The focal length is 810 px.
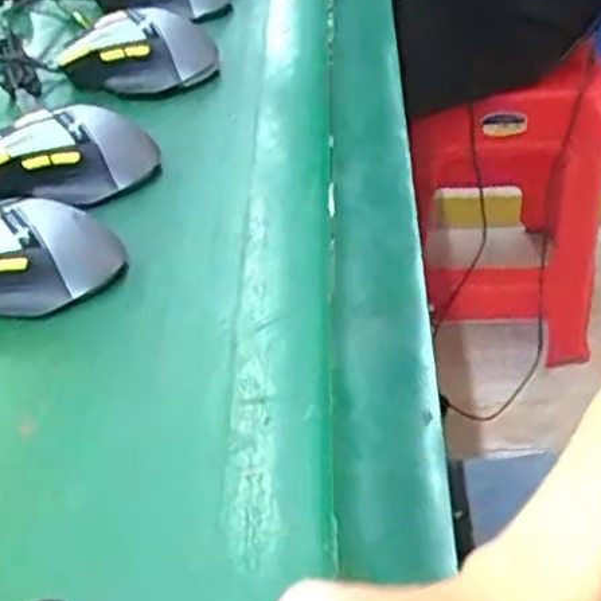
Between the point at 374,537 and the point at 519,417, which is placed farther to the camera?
the point at 519,417

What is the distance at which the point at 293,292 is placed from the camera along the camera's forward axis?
0.474 metres

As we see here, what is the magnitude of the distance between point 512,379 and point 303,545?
1.063 m

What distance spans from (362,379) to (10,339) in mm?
197

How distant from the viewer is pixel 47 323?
0.462 m

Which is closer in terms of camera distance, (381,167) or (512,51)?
(381,167)

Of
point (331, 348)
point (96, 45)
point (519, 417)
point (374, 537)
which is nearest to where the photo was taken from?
point (374, 537)

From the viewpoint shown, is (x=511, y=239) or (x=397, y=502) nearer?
(x=397, y=502)

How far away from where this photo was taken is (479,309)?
1.310 m

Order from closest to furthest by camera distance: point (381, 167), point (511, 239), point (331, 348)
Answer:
point (331, 348) → point (381, 167) → point (511, 239)

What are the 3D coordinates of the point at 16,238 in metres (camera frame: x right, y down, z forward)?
(-0.154, -0.031, 0.461)

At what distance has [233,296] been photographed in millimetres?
471

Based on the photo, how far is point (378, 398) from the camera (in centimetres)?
40.1

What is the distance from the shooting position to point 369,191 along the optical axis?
20.93 inches

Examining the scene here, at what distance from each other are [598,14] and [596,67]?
0.067m

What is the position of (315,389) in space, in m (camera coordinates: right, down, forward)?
(0.008, 0.046, 0.410)

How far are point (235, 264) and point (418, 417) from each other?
0.532 ft

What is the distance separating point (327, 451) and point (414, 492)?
49 mm

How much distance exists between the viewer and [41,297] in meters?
0.462

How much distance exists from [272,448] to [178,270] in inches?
5.89

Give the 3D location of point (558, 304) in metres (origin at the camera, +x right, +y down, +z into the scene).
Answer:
(0.412, 0.010, 1.298)

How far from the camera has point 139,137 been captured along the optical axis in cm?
57.3

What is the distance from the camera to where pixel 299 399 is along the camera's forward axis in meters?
0.405
